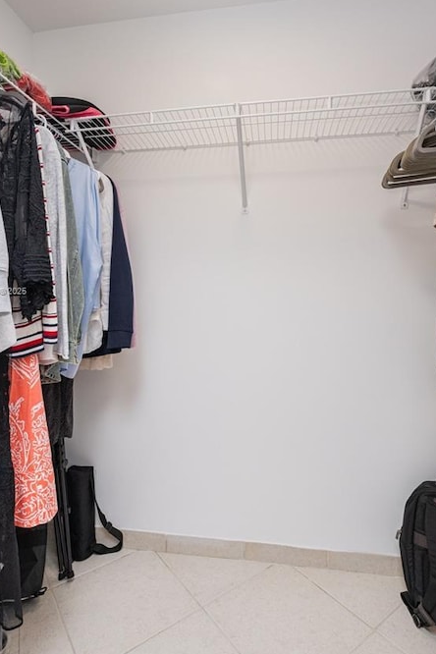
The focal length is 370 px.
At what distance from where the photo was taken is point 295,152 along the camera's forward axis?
1.51 meters

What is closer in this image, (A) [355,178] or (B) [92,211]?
(B) [92,211]

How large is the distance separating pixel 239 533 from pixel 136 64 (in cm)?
216

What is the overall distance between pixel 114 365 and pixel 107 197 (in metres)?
0.78

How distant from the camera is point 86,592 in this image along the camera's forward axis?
5.08 feet

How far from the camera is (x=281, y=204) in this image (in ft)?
5.07

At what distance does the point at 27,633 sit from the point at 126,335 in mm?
1059

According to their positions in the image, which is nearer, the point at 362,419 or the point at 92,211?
the point at 92,211

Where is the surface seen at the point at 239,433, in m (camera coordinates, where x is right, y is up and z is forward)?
(0.09, -0.46, 1.71)

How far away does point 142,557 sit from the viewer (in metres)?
1.75

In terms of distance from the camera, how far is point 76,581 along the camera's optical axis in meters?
1.60

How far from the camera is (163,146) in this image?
1.57 meters

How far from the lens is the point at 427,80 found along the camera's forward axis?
119 cm

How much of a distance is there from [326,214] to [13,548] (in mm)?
1510

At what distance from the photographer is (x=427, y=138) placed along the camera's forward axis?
3.59ft

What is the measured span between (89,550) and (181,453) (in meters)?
0.58

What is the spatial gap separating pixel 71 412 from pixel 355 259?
133 cm

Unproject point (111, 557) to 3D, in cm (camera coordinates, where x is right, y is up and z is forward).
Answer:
(-48, -101, 175)

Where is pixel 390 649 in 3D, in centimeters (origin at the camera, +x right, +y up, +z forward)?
(56, -103, 131)

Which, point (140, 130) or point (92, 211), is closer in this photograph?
point (92, 211)

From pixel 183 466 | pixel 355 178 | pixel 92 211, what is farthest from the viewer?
pixel 183 466

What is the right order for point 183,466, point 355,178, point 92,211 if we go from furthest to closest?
point 183,466 > point 355,178 > point 92,211

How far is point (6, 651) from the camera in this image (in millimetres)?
1288
